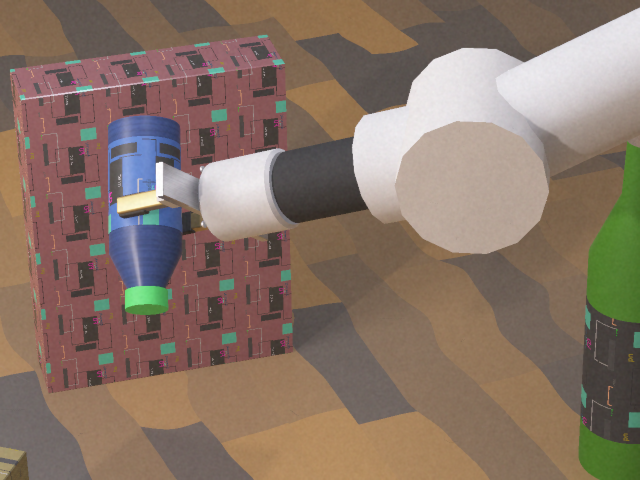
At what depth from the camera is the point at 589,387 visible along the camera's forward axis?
1723mm

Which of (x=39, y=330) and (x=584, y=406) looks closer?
(x=584, y=406)

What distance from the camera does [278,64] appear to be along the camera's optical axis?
1774 millimetres

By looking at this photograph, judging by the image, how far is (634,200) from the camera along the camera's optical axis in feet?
5.390

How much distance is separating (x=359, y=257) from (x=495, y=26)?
0.512 metres

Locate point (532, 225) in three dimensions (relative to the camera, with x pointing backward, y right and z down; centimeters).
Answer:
(-142.2, 13.4, -0.9)

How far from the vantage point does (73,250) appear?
1805 mm

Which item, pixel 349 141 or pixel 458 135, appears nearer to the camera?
pixel 458 135

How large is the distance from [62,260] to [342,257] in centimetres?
33.1

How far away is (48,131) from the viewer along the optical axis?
174.7cm

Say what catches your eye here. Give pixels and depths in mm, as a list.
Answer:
- bottle (151,233): 1549 mm

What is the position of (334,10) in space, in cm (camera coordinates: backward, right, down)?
(-250.9, 1.6, -25.6)

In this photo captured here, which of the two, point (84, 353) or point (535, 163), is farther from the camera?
point (84, 353)

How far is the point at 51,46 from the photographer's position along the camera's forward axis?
8.010 feet

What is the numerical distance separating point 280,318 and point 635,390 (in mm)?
337

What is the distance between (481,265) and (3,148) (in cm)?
51.8

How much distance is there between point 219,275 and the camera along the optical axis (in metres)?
1.855

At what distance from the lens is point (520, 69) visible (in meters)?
1.436
